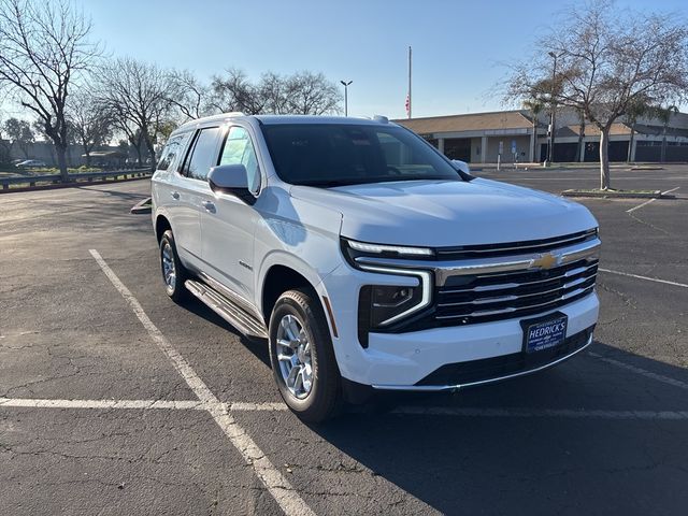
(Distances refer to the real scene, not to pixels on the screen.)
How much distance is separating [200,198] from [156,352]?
1.47 meters

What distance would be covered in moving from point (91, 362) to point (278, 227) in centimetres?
236

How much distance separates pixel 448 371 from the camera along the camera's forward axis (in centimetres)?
289

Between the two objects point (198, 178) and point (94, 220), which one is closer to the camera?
point (198, 178)

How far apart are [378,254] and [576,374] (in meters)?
2.46

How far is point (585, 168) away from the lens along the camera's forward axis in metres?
46.3

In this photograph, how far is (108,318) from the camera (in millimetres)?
5902

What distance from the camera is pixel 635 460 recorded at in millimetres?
3152

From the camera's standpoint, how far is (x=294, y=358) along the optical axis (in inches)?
144

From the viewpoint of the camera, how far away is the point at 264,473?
3057 millimetres

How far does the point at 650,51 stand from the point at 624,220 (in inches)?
283

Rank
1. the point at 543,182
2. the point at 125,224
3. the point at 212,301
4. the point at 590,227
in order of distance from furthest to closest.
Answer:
1. the point at 543,182
2. the point at 125,224
3. the point at 212,301
4. the point at 590,227

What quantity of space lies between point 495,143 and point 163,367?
6760 cm

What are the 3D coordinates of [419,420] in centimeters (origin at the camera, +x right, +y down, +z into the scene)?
(52, 112, 366)

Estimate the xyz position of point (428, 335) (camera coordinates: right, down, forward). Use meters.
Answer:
(0.45, 0.41, 2.84)

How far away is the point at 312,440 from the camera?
11.1 ft

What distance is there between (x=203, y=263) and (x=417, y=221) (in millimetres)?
2879

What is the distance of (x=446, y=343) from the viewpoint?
2.82 m

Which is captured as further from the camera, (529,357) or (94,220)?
(94,220)

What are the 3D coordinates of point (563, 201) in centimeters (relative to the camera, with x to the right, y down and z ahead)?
(149, -38, 362)

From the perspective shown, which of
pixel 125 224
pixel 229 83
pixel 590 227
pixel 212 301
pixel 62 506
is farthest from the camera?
pixel 229 83

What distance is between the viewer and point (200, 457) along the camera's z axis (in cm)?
322

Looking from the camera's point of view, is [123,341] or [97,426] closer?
[97,426]
